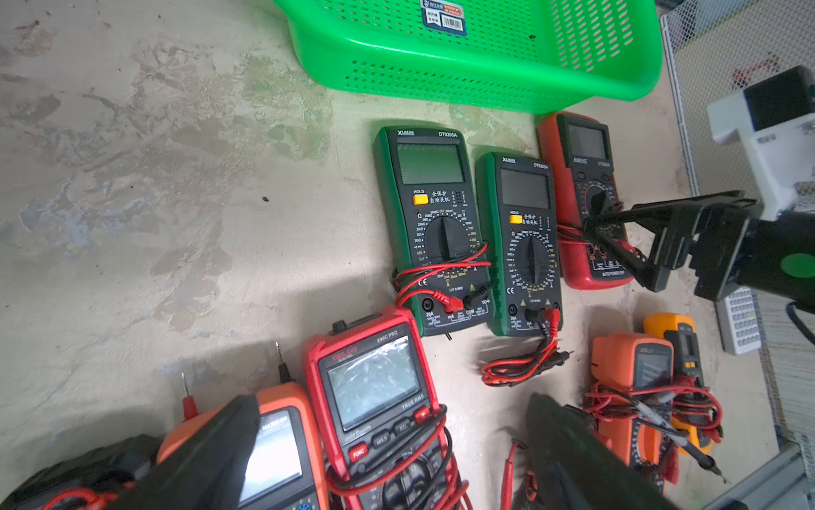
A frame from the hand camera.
Q: Cropping away the upper part of the picture bit by bit, which of the green multimeter at <513, 179> or the orange multimeter at <284, 482> is the last to remain? Format: JSON
A: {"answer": "the orange multimeter"}
Q: If tape were laid horizontally from the left edge of the picture, which would it reach using less tape, the orange multimeter at <284, 482> or the green multimeter at <513, 179>? Format: JSON
A: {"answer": "the orange multimeter"}
Q: If this camera image were flipped horizontally twice, which side of the orange multimeter at <284, 482> would the green multimeter at <513, 179> be on: right or left? Format: JSON
A: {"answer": "right"}
